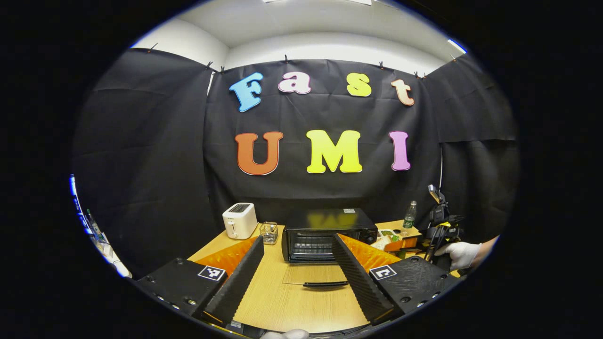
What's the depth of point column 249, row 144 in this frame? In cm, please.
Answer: Its depth is about 83.1 cm.
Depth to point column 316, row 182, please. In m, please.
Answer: That's 0.821 m.
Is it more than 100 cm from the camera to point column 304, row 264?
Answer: No
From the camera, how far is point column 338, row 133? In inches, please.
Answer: I'd estimate 32.1 in.
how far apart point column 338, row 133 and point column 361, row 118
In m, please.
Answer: 0.190 m or so.
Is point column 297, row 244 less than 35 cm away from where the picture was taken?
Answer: No
